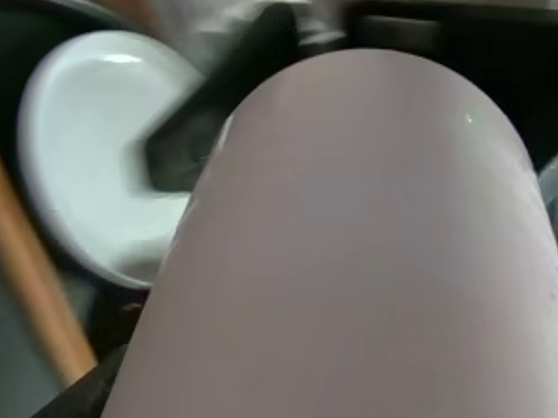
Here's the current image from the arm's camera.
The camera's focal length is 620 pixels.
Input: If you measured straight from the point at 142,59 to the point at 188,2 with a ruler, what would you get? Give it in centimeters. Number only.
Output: 7.5
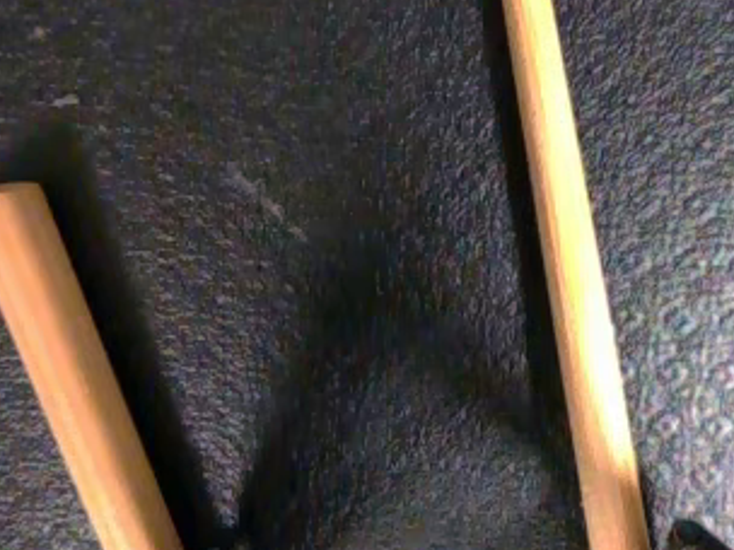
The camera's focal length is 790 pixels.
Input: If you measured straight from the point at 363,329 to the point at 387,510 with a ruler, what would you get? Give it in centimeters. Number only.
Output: 2.4
